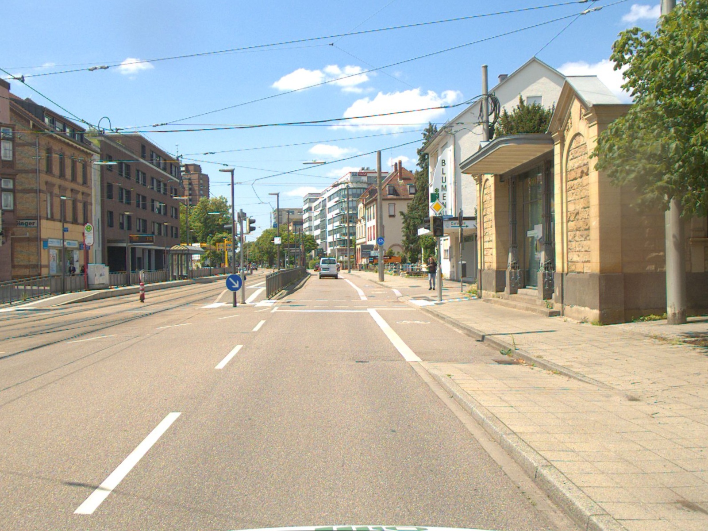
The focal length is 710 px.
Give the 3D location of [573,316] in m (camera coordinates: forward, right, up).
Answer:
(17.26, 5.25, -1.16)

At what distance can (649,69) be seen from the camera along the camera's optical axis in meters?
9.54

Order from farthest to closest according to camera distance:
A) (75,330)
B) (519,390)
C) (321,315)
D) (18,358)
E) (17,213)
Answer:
(17,213), (321,315), (75,330), (18,358), (519,390)

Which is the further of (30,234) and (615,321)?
(30,234)

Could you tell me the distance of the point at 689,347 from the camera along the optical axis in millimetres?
11611

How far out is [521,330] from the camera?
15.7 m

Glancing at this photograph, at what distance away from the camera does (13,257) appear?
190 ft

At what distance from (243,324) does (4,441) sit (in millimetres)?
12602

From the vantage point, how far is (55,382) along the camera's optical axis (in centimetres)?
955

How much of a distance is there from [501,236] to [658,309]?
9.30m

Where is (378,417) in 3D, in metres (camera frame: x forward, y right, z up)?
(7.15, 0.25, -1.44)

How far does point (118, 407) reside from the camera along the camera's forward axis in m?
7.60

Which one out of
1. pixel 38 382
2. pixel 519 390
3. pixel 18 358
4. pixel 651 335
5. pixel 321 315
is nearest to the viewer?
pixel 519 390

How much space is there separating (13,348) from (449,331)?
31.4 ft

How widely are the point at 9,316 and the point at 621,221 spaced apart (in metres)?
20.2

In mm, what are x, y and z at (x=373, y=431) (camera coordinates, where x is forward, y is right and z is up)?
(6636, 178, -1468)

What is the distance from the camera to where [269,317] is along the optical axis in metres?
21.1

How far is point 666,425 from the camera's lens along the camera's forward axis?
6.51 meters

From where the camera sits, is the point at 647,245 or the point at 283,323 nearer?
the point at 647,245

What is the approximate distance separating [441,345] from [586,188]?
5.40 m

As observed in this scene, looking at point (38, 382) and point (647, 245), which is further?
point (647, 245)

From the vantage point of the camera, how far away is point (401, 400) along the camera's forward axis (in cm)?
817

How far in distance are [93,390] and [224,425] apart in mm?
3034
